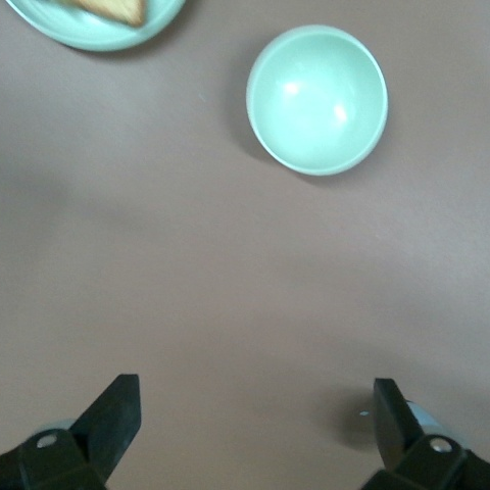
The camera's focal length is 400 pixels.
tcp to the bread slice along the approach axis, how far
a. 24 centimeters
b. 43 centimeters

a

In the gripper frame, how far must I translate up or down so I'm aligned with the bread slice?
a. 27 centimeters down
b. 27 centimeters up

b

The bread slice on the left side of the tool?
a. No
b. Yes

b

